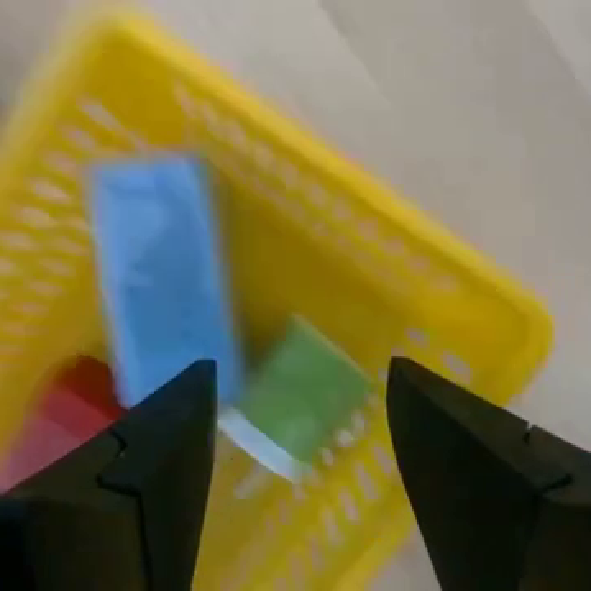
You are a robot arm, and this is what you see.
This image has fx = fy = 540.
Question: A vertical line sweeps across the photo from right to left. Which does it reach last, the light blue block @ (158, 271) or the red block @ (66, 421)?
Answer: the red block

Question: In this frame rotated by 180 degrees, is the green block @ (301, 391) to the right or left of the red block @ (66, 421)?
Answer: left

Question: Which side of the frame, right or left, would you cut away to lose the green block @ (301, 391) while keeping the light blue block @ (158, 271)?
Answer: right

